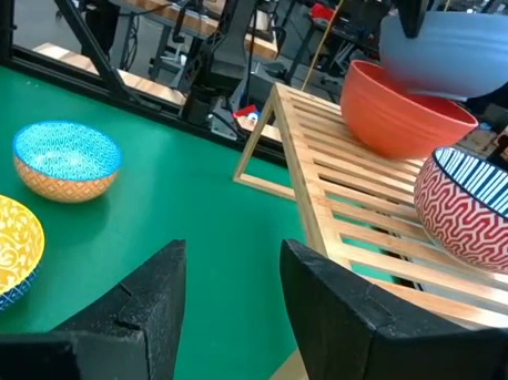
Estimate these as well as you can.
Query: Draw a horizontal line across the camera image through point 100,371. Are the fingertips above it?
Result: yes
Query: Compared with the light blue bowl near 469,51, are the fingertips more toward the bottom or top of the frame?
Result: bottom
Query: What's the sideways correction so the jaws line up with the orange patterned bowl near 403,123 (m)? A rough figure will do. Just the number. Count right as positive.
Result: 0.19
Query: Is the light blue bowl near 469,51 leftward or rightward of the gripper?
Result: right
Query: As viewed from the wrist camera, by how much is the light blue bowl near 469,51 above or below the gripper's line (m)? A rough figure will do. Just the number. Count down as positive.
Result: -0.07
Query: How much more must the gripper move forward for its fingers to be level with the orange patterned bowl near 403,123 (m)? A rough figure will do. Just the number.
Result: 0.28
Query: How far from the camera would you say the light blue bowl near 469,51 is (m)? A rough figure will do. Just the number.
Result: 0.34
